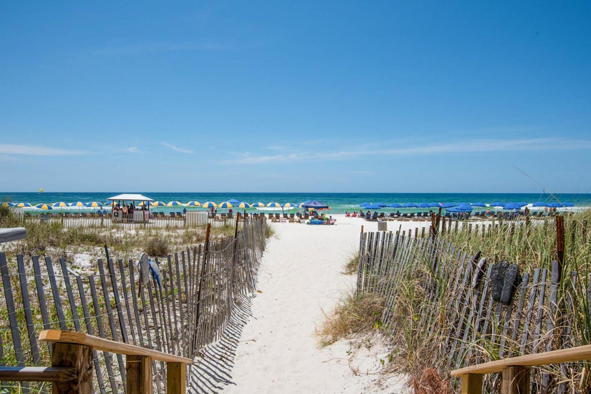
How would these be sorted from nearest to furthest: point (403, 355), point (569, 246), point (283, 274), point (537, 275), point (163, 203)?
1. point (537, 275)
2. point (569, 246)
3. point (403, 355)
4. point (283, 274)
5. point (163, 203)

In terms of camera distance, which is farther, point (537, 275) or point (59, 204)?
point (59, 204)

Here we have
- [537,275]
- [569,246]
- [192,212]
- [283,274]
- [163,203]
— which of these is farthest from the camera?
[163,203]

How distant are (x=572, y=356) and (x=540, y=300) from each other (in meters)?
1.44

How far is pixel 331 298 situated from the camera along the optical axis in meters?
7.36

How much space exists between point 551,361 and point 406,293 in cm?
296

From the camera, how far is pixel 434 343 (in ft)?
11.5

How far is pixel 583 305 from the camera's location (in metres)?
2.29

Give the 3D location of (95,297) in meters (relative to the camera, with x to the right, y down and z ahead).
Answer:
(-1.32, 0.66, 2.43)

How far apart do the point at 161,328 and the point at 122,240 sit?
28.1ft

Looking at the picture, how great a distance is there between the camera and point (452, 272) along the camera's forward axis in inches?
145

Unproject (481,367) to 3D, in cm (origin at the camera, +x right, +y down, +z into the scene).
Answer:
(86, 79, 170)

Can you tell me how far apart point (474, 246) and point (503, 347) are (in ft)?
6.14

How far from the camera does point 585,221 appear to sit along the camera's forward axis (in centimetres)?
433

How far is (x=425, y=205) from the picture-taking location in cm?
3850

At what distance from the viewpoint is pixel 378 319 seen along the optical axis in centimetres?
511

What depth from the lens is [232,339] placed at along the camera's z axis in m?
5.53

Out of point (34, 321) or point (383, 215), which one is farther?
point (383, 215)

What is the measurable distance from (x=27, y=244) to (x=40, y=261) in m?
0.82

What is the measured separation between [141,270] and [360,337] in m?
3.13

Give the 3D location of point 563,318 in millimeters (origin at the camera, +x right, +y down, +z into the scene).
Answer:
(1760, 797, 2418)

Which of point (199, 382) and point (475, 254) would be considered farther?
point (199, 382)

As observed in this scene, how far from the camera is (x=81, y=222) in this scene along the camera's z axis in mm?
19516
